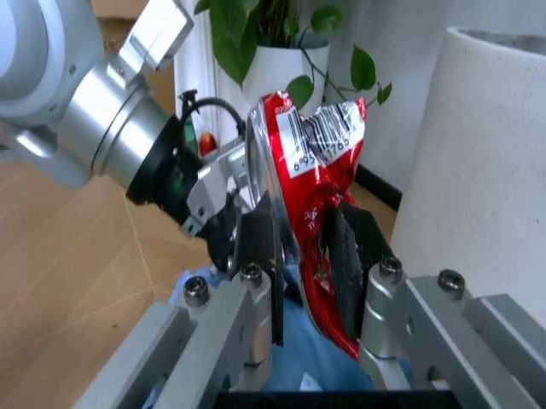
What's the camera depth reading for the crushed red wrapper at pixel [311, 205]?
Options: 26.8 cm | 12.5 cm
12.5 cm
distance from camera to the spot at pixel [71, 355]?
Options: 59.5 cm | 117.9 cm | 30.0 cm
59.5 cm
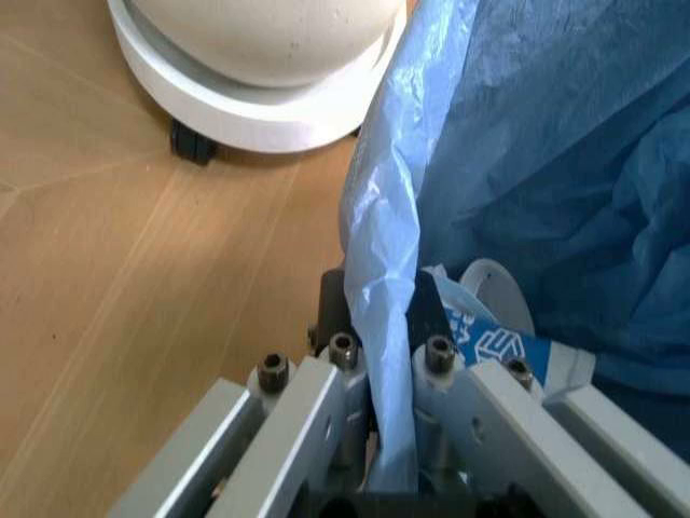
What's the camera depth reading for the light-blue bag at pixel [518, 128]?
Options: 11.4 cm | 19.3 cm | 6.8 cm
19.3 cm
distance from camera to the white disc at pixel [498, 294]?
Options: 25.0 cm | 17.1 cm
25.0 cm
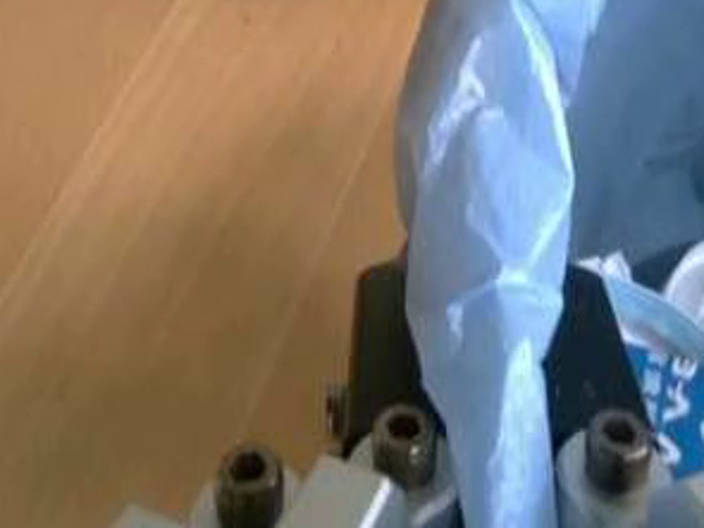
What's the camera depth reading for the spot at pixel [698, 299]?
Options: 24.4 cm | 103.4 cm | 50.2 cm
24.4 cm
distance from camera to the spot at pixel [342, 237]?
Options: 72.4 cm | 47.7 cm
47.7 cm
